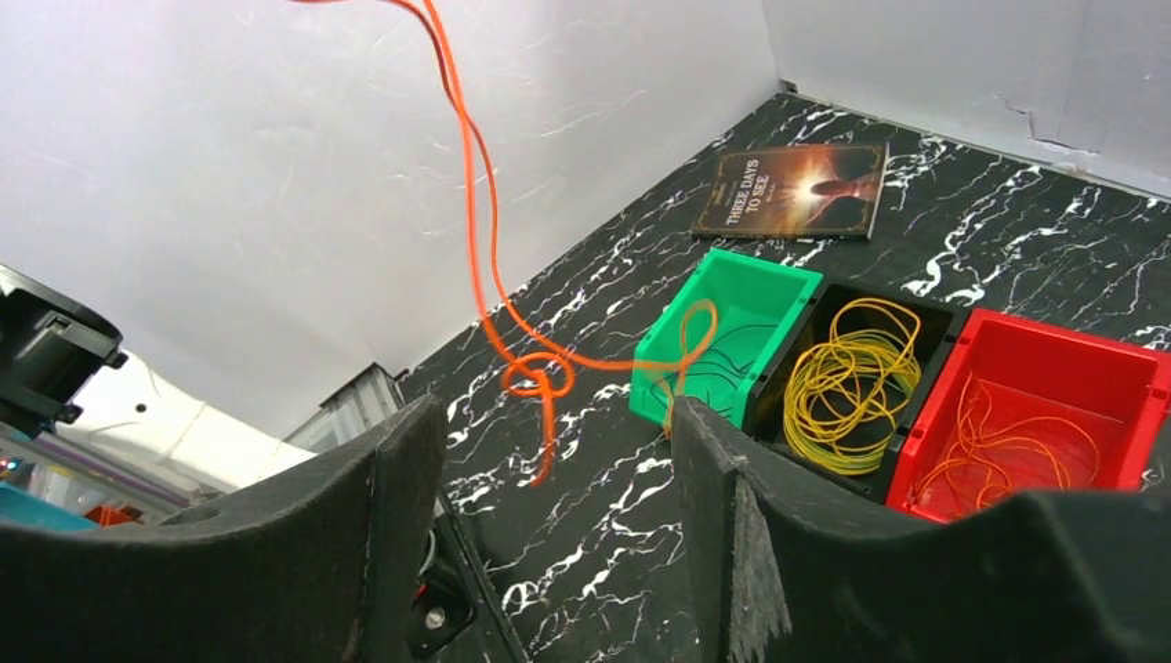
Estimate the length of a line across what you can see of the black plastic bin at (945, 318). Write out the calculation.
True size: about 11.5 cm
Edge pixels: (783, 343), (922, 406)
Size in pixels = sqrt((922 - 783)^2 + (406 - 343)^2) = 153 px
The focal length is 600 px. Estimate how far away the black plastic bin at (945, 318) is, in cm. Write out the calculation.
Distance from the camera = focal length * true size / size in pixels = 600 * 11.5 / 153 = 45.1 cm
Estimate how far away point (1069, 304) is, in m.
0.514
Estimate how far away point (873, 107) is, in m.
0.778
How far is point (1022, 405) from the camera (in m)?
0.472
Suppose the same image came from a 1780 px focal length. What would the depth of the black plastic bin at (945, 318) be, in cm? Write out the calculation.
Distance from the camera = focal length * true size / size in pixels = 1780 * 11.5 / 153 = 133.8 cm
